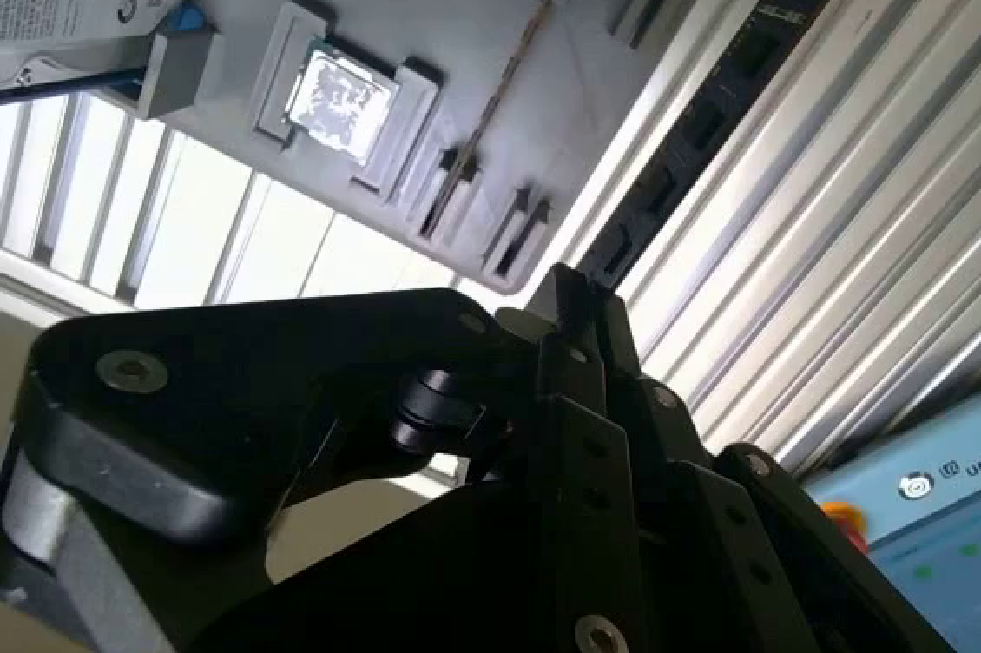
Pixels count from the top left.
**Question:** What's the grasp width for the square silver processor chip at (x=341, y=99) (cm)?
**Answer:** About 3.5 centimetres across.

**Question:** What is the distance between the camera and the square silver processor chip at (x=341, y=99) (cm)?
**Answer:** Close to 26.9 centimetres.

